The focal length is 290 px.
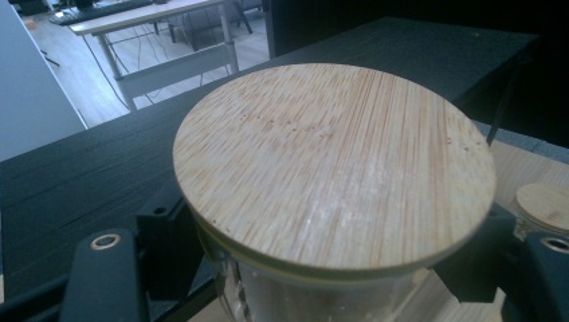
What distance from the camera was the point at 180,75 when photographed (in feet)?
6.108

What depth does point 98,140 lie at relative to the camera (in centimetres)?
23.5

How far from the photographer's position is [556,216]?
11.65 inches

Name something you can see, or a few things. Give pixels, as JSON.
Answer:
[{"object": "lid", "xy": [332, 167]}]

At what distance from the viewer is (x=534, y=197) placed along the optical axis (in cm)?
31.7

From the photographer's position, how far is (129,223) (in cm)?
16.0

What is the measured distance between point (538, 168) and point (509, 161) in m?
0.039

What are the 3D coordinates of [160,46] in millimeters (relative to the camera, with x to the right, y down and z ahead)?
(-1304, -1210, 3045)

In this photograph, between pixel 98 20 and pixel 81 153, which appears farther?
pixel 98 20

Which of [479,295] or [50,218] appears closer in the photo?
[479,295]

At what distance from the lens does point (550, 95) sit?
66.7 cm

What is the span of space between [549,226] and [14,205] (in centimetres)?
45.0

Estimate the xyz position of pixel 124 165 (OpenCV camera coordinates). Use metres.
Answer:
(-0.113, 0.003, 0.204)

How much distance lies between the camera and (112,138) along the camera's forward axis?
235 mm

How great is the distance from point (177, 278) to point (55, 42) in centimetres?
512.5

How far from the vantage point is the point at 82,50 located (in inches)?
136.99

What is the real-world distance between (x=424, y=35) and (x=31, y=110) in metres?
1.643

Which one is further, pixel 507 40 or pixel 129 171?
pixel 507 40
